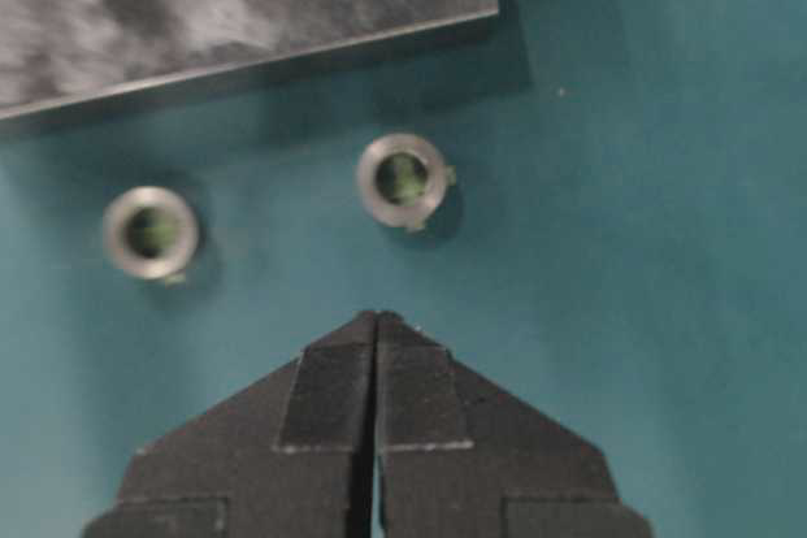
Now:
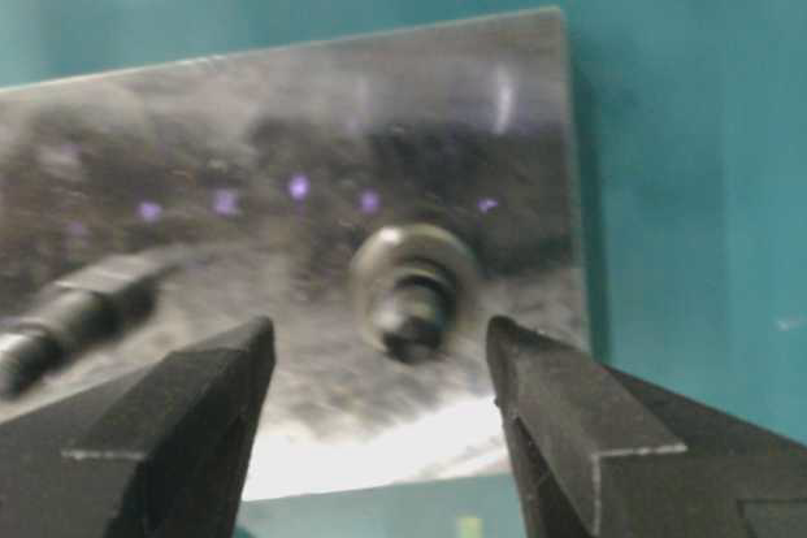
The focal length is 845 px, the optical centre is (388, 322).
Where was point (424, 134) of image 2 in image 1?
out of view
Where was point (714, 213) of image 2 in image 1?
out of view
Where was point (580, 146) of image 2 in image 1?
out of view
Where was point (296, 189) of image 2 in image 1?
out of view
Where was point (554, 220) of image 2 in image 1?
out of view
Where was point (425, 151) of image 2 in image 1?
out of view
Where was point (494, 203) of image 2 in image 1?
out of view
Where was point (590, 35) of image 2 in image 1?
out of view
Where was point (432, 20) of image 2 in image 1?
out of view
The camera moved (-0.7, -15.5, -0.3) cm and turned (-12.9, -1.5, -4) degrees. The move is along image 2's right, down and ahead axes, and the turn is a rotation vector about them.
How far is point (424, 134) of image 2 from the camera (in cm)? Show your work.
Same point in image 1: out of view, so can't triangulate
Estimated depth ≈ 17.7 cm
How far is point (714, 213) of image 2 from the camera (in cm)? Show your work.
Same point in image 1: out of view, so can't triangulate
Estimated depth ≈ 20.2 cm
